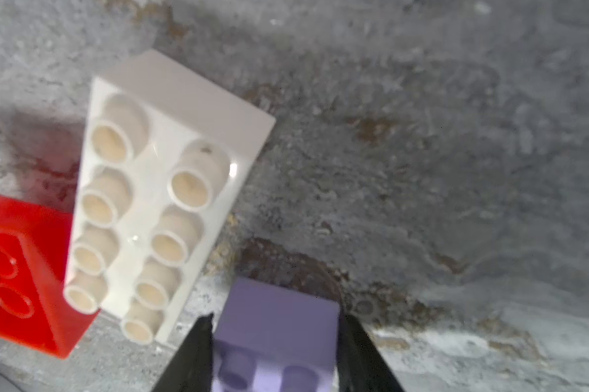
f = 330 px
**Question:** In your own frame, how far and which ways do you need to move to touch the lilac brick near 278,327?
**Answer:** Left by 1 mm, up by 9 mm, back by 4 mm

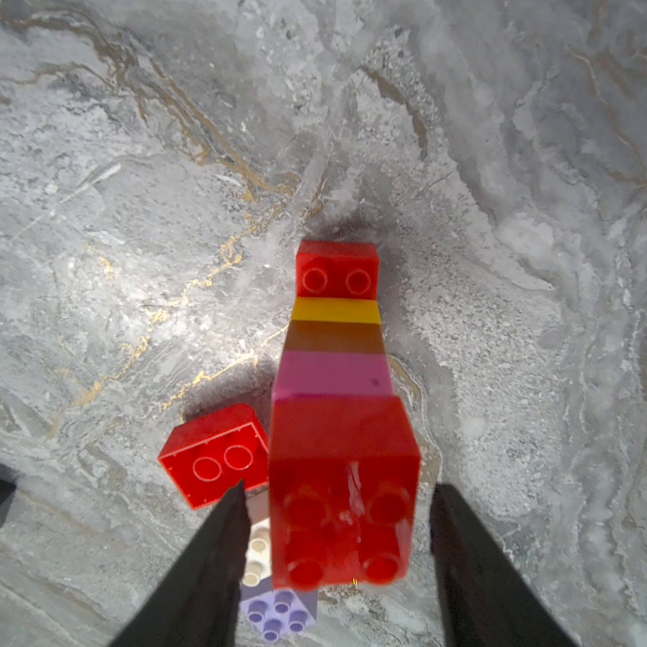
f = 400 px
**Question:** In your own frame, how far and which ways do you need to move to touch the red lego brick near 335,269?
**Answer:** Left by 4 mm, up by 27 mm, forward by 70 mm

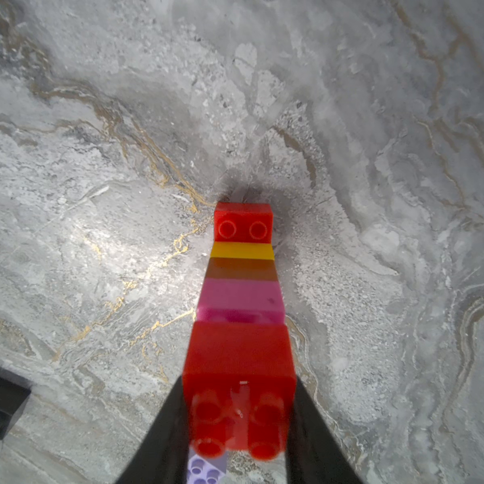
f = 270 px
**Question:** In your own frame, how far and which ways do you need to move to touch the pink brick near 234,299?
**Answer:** Left by 3 mm, up by 21 mm, forward by 21 mm

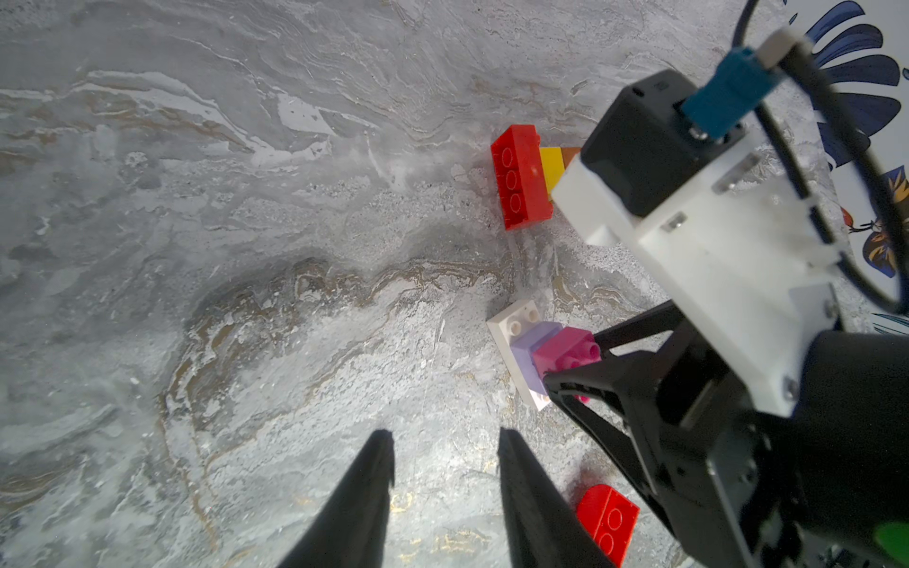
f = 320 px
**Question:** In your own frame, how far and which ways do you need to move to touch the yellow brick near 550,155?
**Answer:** Right by 73 mm, up by 54 mm, forward by 172 mm

